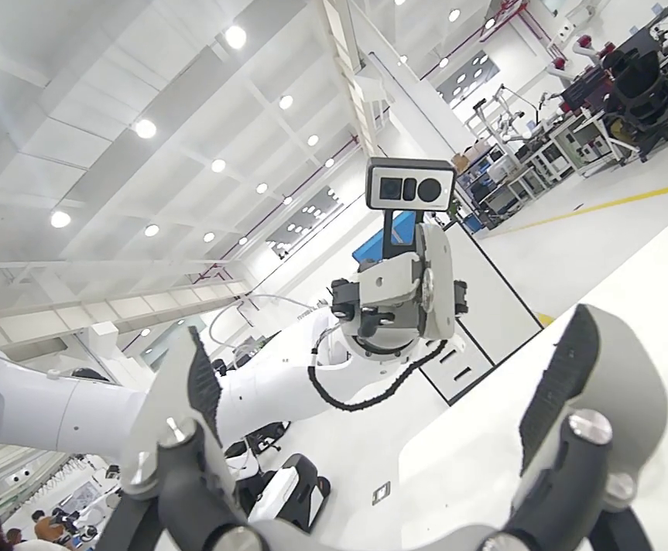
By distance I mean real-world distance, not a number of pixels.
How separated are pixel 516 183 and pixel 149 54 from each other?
18.251 feet

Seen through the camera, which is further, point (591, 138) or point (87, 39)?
point (591, 138)

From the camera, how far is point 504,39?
6.24 metres

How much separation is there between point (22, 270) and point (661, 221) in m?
5.94

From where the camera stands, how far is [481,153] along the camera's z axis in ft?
20.66

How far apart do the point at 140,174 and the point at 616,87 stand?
17.605 feet

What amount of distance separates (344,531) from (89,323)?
487.4cm

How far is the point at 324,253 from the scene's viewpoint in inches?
248.97

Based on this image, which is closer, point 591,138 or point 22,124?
point 22,124

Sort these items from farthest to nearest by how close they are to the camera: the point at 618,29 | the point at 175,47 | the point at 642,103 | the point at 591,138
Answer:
the point at 618,29, the point at 591,138, the point at 642,103, the point at 175,47

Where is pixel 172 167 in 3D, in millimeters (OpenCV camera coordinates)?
(-1904, -1295, 4552)

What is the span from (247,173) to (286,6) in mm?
2271

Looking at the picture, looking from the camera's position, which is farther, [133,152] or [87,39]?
[133,152]

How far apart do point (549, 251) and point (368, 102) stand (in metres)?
3.48

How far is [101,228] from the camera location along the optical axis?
4.47 metres

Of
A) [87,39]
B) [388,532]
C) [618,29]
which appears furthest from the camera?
[618,29]

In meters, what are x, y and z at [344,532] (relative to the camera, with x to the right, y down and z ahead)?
(0.057, 1.294, 1.726)

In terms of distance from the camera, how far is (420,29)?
5.53 metres

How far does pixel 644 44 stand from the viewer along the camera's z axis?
402.2cm

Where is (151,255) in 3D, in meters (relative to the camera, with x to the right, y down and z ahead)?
(-2.679, -0.302, 5.559)

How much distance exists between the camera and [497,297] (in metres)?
2.04

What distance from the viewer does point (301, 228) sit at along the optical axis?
6627 millimetres

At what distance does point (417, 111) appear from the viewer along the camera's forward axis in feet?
17.88
